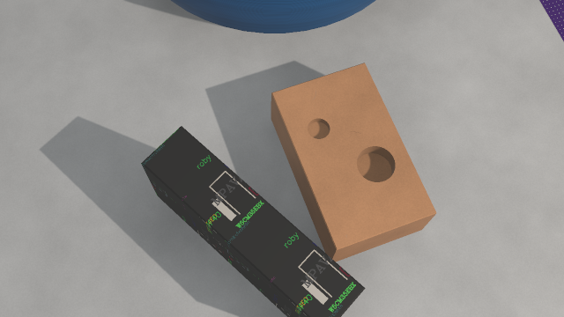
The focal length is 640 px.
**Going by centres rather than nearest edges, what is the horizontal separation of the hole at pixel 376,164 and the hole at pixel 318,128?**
0.037 meters.

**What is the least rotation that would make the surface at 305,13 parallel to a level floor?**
76°.

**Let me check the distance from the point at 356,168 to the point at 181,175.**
0.095 meters.

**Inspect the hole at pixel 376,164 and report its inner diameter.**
0.021 meters.

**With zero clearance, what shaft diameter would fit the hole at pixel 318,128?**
0.013 meters.

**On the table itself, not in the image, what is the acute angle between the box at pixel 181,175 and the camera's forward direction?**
52°.

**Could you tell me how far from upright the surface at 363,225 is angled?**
90°.

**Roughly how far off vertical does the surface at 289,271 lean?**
90°.

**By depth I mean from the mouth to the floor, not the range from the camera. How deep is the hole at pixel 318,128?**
0.005 meters.

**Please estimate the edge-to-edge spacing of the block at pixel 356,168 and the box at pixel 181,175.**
0.010 meters.

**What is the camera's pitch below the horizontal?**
69°.

